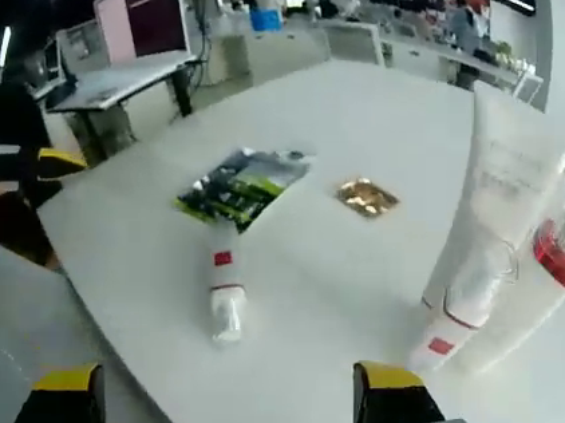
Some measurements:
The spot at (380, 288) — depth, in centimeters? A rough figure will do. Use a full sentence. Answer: Along the camera's viewing axis, the spot at (380, 288) is 24 centimeters out.
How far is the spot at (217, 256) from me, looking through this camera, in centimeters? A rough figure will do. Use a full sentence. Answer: The distance from the camera to the spot at (217, 256) is 24 centimeters.
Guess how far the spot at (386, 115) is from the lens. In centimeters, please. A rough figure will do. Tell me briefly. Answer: The spot at (386, 115) is at a depth of 55 centimeters.
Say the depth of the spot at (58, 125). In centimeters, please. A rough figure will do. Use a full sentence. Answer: Looking through the camera, the spot at (58, 125) is about 126 centimeters away.
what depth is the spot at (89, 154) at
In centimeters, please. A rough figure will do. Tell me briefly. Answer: The scene depth at the spot at (89, 154) is 152 centimeters.
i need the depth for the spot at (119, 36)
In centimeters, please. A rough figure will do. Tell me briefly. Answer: The scene depth at the spot at (119, 36) is 57 centimeters.
